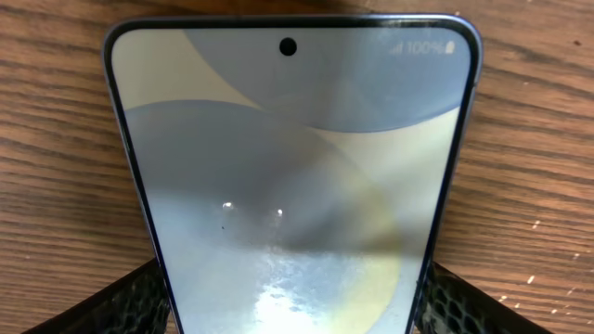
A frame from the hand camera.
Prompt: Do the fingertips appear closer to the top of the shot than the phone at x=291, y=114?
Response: no

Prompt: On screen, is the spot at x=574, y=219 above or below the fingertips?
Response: above

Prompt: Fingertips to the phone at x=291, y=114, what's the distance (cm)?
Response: ~5.4 centimeters

